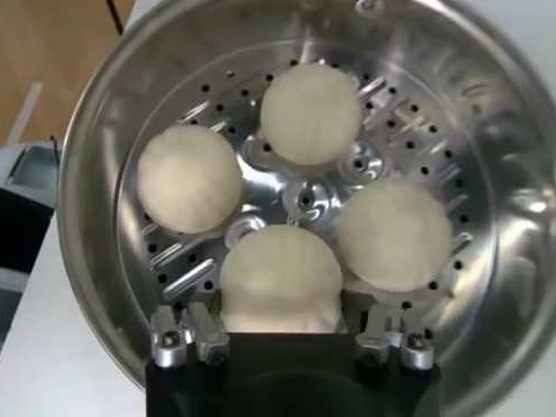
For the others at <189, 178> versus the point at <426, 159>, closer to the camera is the others at <189, 178>.
